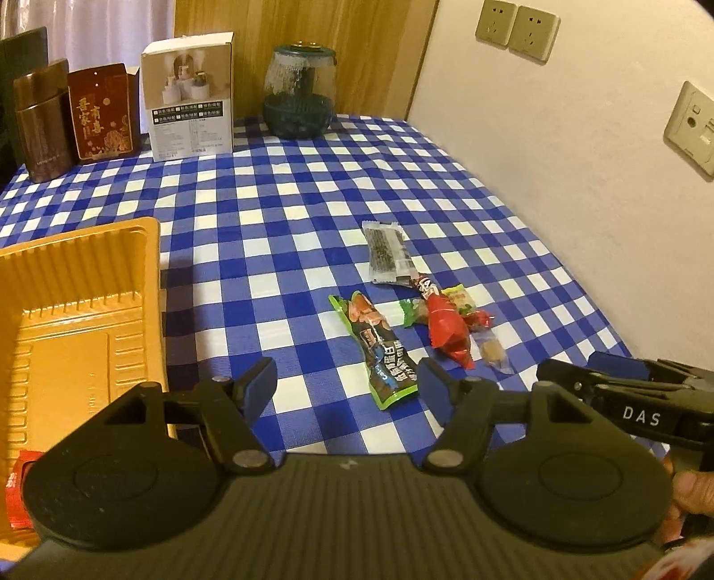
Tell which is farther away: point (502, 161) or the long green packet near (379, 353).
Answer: point (502, 161)
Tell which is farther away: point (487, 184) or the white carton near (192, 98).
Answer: point (487, 184)
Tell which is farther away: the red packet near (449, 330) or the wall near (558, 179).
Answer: wall
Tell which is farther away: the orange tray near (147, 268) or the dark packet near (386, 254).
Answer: dark packet
